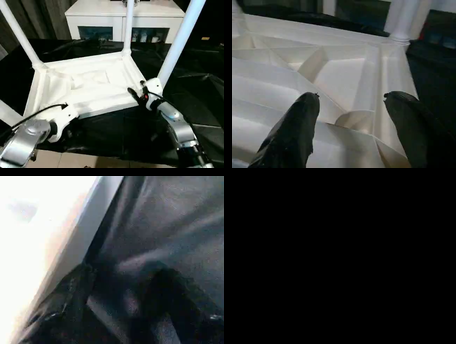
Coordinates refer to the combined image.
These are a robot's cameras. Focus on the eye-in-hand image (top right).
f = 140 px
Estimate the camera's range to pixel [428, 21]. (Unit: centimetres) About 54.5 centimetres.
